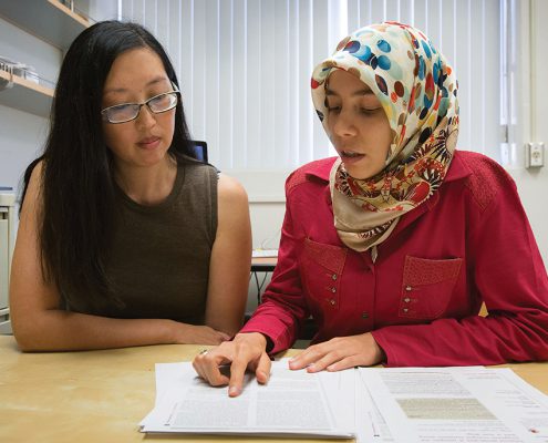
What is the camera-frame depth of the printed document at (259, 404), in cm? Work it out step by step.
Edge pixels: (154, 393), (356, 398)
True size parallel to the image plane ~ 27.3 cm
Size in the image = sqrt((356 - 154)**2 + (398 - 393)**2) = 202 px
Focal length ~ 500 px
Distance from the camera = focal length * true size / size in the image = 500 * 27.3 / 202 = 67.6 cm
